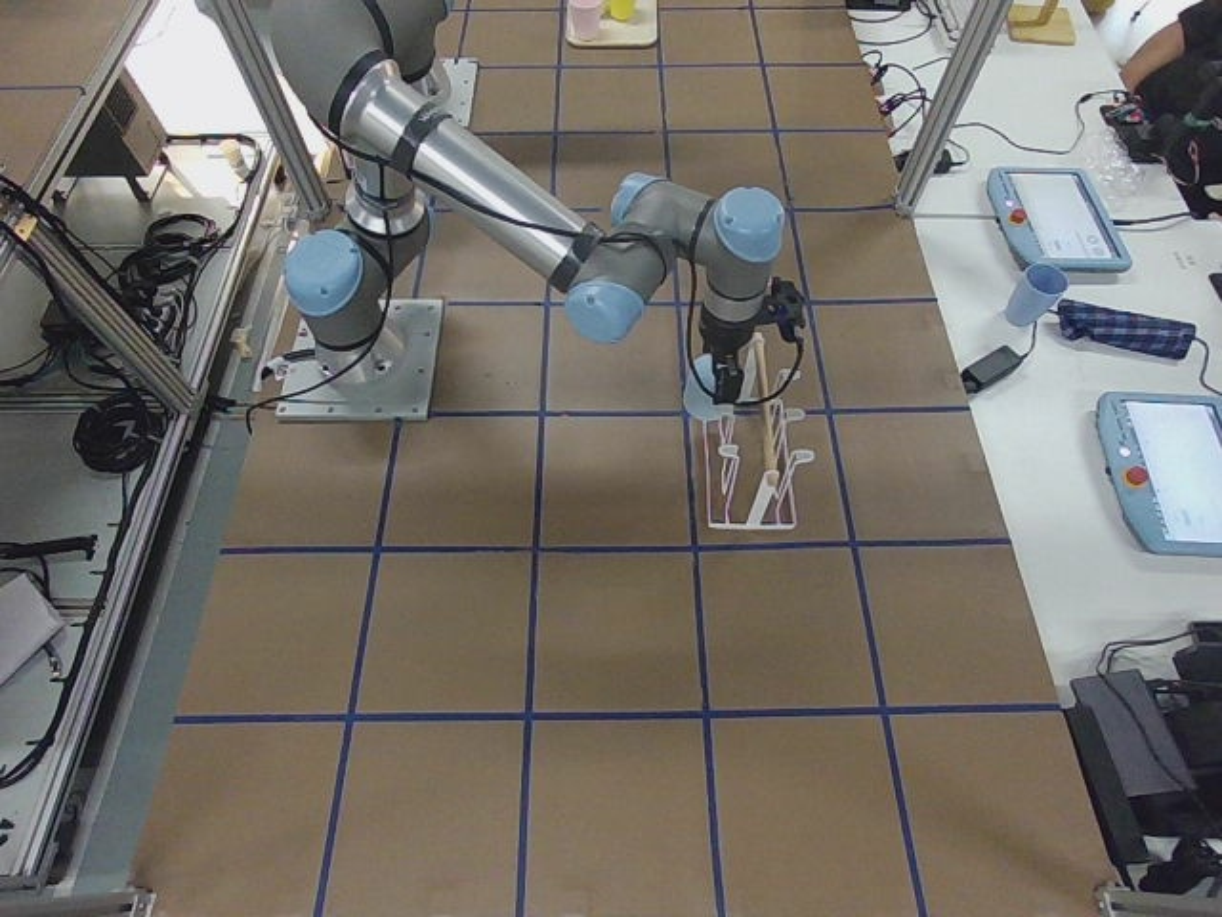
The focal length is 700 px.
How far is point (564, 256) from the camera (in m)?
0.73
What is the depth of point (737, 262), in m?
0.78
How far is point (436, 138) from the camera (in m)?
0.70
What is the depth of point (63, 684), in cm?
161.3
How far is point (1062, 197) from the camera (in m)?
1.52
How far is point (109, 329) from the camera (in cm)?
166.5
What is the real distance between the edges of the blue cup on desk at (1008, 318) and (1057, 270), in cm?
12.0
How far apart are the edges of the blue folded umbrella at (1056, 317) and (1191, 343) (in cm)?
24.0
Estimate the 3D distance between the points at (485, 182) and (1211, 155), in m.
1.99
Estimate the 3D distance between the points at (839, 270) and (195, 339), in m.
1.82
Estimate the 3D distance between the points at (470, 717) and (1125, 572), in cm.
103.3
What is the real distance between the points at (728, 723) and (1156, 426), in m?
0.92
